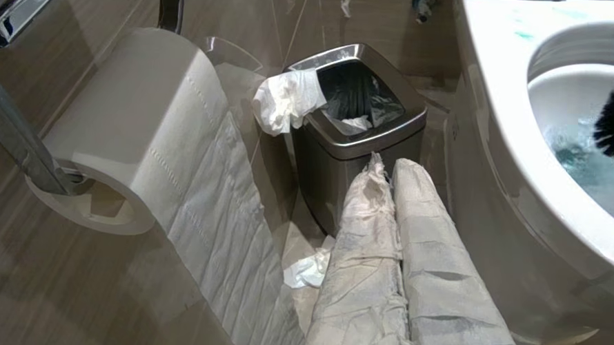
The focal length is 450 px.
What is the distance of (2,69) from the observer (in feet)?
0.833

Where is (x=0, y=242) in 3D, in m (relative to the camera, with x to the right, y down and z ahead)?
(-0.167, 0.039, 0.258)

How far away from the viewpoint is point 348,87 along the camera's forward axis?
0.817 meters

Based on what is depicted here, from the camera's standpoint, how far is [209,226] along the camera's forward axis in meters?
0.289

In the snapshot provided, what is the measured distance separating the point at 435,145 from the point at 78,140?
96.0cm

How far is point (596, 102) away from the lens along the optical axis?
65.0 cm

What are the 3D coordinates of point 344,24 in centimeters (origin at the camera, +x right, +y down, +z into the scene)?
(9.5, -36.6, 113.6)

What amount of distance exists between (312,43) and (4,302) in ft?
2.943

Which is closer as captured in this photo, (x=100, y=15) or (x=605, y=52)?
(x=100, y=15)

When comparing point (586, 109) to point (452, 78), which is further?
point (452, 78)

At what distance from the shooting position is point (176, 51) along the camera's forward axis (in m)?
0.259

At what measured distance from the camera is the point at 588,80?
0.636m

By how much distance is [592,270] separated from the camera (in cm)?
38.4

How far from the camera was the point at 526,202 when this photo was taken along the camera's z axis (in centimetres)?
44.0

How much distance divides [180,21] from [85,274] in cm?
18.7

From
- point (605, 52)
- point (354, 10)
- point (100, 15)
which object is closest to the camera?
point (100, 15)

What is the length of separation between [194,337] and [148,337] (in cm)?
10.3
